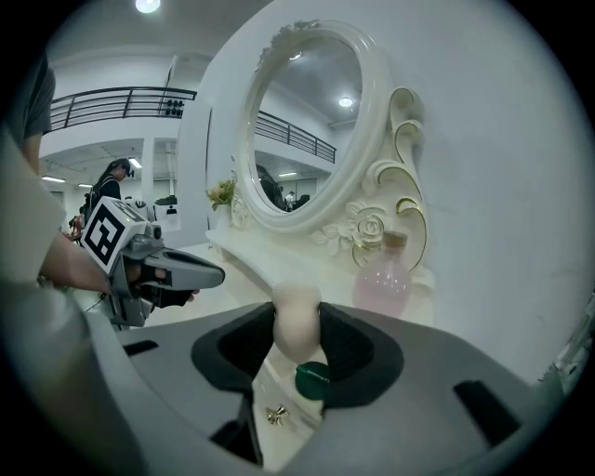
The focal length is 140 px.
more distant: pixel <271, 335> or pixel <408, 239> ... pixel <408, 239>
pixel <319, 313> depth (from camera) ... 9.7 centimeters
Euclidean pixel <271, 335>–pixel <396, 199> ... 22.9 centimeters
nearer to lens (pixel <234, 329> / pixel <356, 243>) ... pixel <234, 329>
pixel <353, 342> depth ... 6.1 centimeters
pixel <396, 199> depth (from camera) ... 18.0 centimeters
